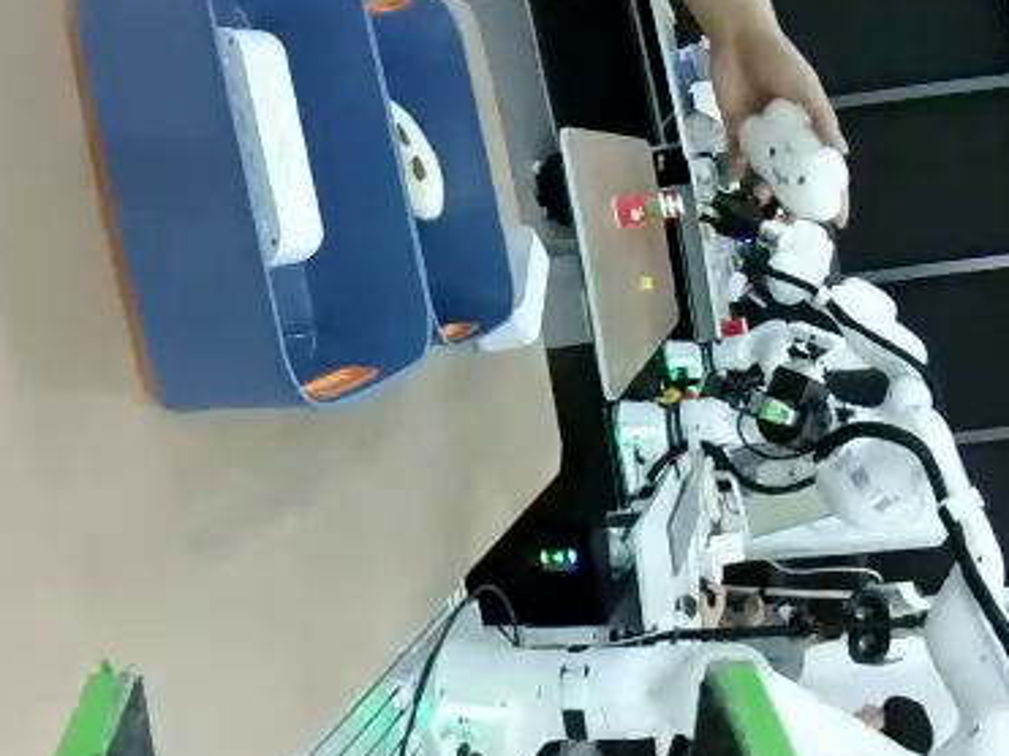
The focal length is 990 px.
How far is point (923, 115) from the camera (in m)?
3.67
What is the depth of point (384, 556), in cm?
76.4
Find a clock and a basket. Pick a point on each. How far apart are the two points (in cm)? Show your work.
Clock: at (267, 145), depth ≈ 50.8 cm
Basket: at (150, 213), depth ≈ 49.5 cm
Offset in the image plane ≈ 7.1 cm
Depth offset = 50.8 - 49.5 = 1.3 cm
Distance = √(offset in the image plane² + depth offset²) = √(7.1² + 1.3²) = 7.2 cm
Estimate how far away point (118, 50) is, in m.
0.48
